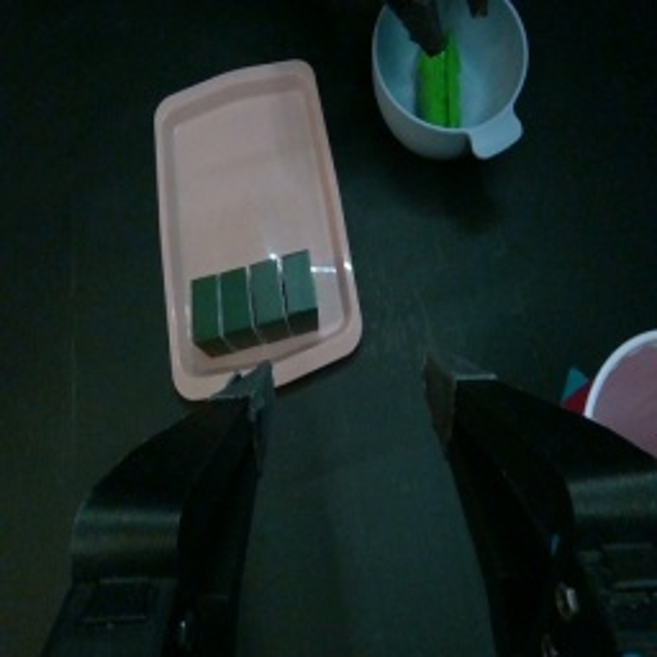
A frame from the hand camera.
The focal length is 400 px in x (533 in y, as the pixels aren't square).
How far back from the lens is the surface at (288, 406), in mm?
Around 310 mm.
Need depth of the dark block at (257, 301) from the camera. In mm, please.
Around 290 mm.
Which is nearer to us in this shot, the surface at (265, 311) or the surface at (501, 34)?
The surface at (265, 311).
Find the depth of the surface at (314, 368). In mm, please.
Around 308 mm.
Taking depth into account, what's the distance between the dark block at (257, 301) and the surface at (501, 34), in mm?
Around 268 mm.
